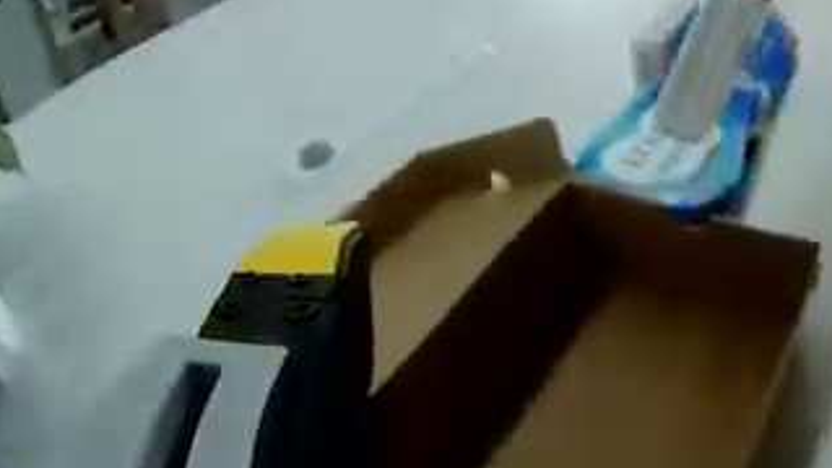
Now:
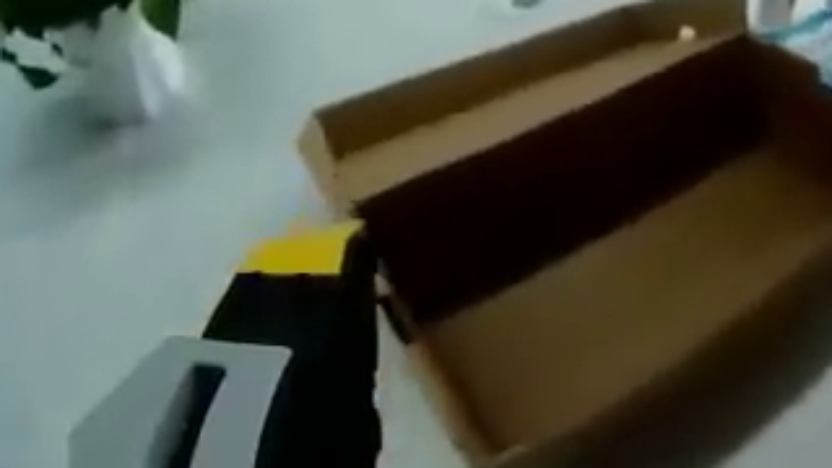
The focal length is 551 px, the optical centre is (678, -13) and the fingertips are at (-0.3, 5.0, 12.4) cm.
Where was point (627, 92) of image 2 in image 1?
[464, 303]
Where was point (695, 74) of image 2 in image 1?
[530, 245]
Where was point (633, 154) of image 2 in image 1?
[494, 357]
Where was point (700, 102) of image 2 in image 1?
[542, 270]
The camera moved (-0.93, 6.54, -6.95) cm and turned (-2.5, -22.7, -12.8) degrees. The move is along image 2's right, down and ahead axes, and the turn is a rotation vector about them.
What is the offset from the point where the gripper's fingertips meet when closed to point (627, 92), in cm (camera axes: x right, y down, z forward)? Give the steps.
Match in image 1: (464, 303)
Lens distortion: too large to triangulate
Depth: about 32.9 cm
Right of the camera = (x - centre x) * depth / focal length = (627 - 678) * 32.9 / 551 = -3.0 cm
Down from the camera = (y - centre y) * depth / focal length = (92 - (-13)) * 32.9 / 551 = 6.3 cm
Offset = (right, down, depth) - fingertips = (-3.0, 6.3, 32.9) - (-0.3, 5.0, 12.4) = (-2.7, 1.3, 20.5) cm
If I closed now, would that point be between the fingertips? no
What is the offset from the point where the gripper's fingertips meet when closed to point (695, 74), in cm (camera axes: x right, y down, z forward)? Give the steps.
Match in image 1: (530, 245)
Lens distortion: too large to triangulate
Depth: about 36.6 cm
Right of the camera = (x - centre x) * depth / focal length = (695 - 678) * 36.6 / 551 = 1.1 cm
Down from the camera = (y - centre y) * depth / focal length = (74 - (-13)) * 36.6 / 551 = 5.8 cm
Offset = (right, down, depth) - fingertips = (1.1, 5.8, 36.6) - (-0.3, 5.0, 12.4) = (1.4, 0.8, 24.2) cm
If I closed now, would that point be between the fingertips? no
